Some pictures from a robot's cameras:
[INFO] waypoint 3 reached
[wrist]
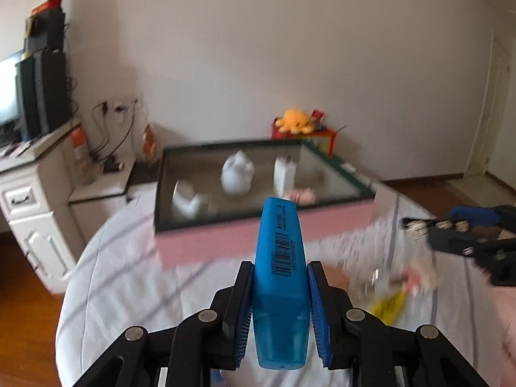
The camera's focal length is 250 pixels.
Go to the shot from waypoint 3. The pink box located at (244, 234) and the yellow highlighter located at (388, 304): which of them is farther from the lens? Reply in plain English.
The pink box sits farther back.

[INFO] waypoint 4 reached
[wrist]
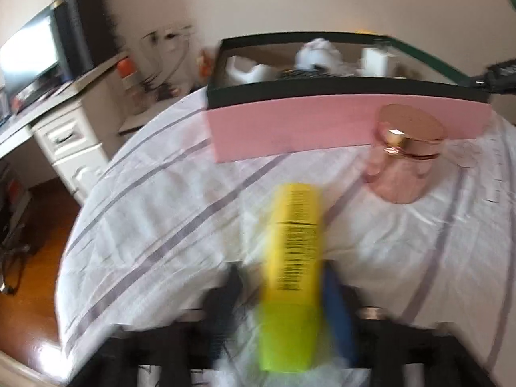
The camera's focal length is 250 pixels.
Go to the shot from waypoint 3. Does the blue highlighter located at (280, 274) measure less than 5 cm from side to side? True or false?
true

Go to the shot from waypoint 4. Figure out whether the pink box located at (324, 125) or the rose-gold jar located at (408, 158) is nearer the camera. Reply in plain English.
The rose-gold jar, I think.

